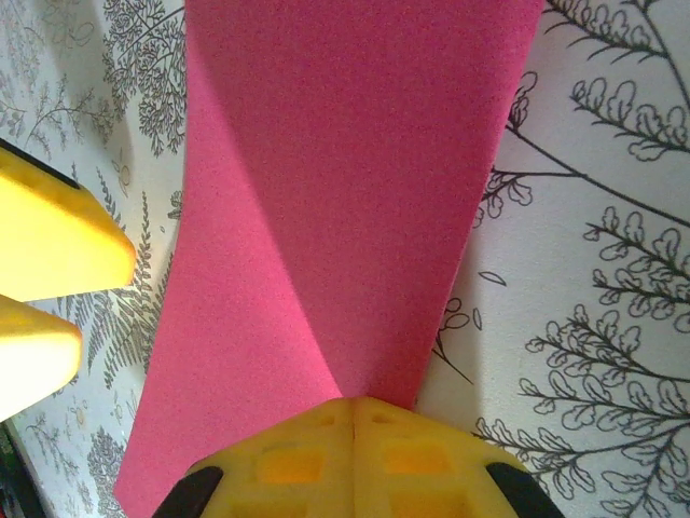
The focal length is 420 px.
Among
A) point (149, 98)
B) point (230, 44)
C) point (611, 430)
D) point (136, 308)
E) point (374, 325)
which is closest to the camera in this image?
point (611, 430)

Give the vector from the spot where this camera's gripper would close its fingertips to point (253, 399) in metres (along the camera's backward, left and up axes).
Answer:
(-0.024, 0.028, -0.004)

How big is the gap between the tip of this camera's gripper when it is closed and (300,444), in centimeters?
2.5

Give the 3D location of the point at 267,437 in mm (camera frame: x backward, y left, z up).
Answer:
(-72, 14, -31)

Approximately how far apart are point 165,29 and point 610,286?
0.470ft

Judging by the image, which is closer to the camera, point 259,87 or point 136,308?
point 259,87

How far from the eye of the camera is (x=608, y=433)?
63 mm

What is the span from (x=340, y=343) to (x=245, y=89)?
0.07 meters

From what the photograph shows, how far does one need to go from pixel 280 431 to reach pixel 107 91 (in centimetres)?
15.7

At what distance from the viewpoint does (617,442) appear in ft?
0.21

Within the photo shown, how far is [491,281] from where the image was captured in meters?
0.07

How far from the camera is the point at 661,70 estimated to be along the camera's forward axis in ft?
0.18

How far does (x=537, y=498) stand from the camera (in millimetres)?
55

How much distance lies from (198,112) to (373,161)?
0.217ft

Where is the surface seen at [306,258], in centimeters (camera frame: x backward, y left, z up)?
(-9.9, 1.0, 0.0)

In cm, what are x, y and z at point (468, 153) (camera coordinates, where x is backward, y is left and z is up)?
(-7.2, -2.1, 1.8)

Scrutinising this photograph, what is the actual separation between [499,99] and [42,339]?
103 mm

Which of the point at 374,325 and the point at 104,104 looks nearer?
the point at 374,325

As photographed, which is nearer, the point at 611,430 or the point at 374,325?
the point at 611,430

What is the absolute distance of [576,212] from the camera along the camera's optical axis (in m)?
0.06

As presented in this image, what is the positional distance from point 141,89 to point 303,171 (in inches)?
3.50

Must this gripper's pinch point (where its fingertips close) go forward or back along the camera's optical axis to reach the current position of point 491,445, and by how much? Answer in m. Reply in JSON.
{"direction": "back", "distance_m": 0.024}

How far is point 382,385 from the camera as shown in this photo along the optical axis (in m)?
0.09

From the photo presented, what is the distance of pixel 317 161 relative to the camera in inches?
3.69

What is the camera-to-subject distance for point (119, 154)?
163 millimetres

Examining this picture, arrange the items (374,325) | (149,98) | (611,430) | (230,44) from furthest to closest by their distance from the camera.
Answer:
(149,98), (230,44), (374,325), (611,430)

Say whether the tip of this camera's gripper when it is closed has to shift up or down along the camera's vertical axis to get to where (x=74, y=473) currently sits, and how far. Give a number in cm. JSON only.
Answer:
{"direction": "down", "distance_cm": 8.8}
